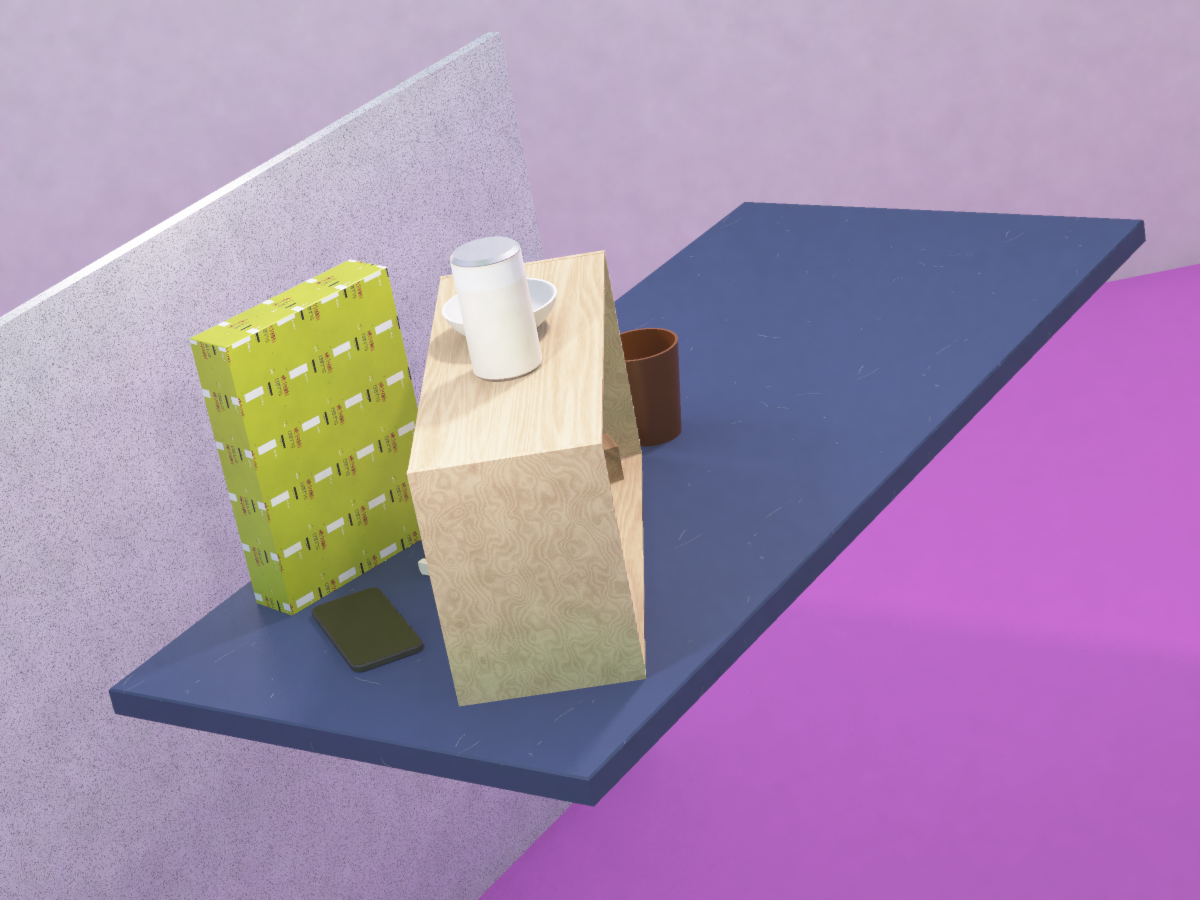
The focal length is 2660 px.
Prompt: Looking at this photo, what's the depth of point (x=592, y=597)? Reply in plain English.
Response: Somewhere near 2.37 metres.

Prompt: Work out how far the cup near (x=654, y=383) is from the camera's viewpoint. Reply in plain English.
Response: Roughly 2.82 metres from the viewpoint.

Prompt: the camera and the box near (x=314, y=432) more than 6 metres apart? Reply YES or NO.
Response: NO

